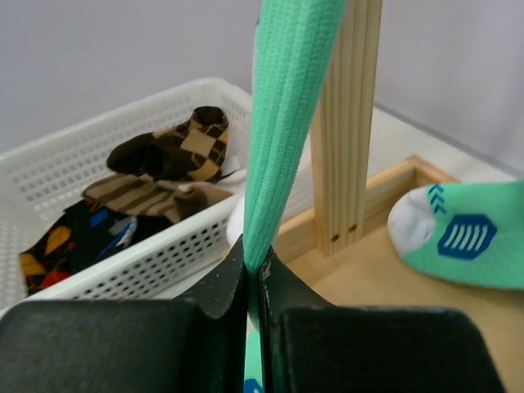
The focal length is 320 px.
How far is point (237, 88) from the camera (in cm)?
41.2
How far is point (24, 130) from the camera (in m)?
0.48
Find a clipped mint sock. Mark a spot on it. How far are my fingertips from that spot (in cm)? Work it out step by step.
Where the fingertips would meet: pixel (253, 242), depth: about 14.9 cm
Clipped mint sock: pixel (457, 232), depth: about 28.6 cm
Forward = object depth - fingertip depth = 28.6 - 14.9 = 13.7 cm
Right of the fingertips: about 18.0 cm
Down from the fingertips: about 1.0 cm
Distance = sqrt(forward^2 + right^2 + down^2) = sqrt(13.7^2 + 18.0^2 + 1.0^2) = 22.6 cm
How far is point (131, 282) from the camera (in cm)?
28.0
